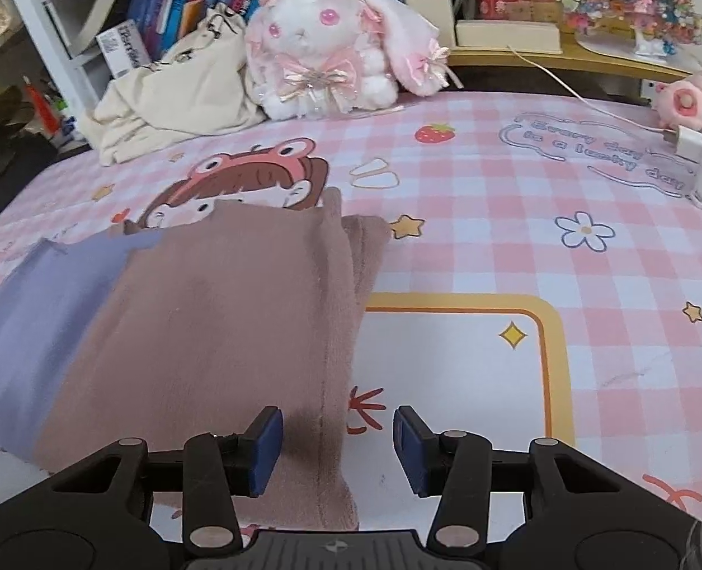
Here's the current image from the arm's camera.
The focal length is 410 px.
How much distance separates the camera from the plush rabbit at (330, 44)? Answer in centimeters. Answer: 37.0
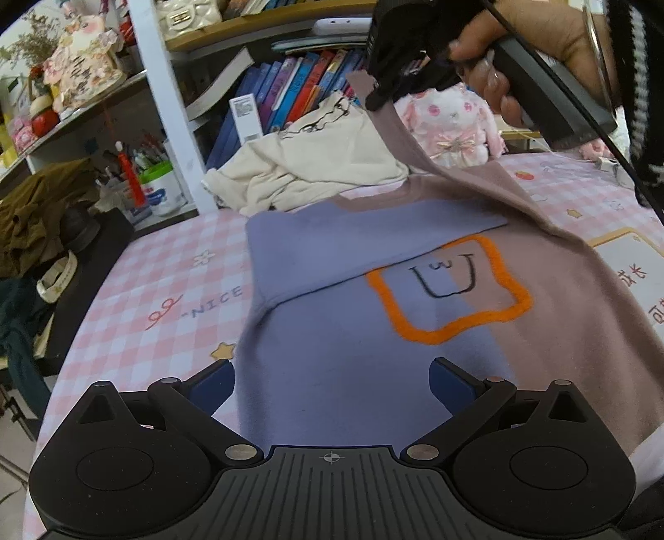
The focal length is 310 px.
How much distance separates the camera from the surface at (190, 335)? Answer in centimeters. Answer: 29.5
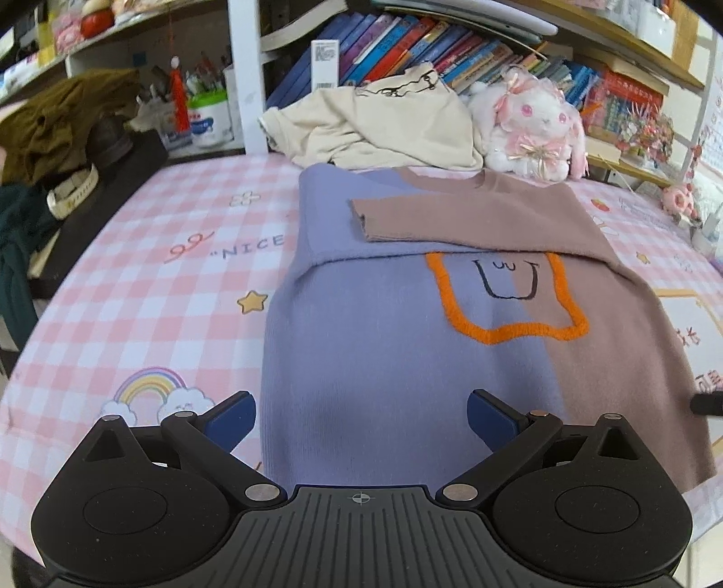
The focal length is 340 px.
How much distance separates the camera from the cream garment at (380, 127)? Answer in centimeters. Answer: 44.5
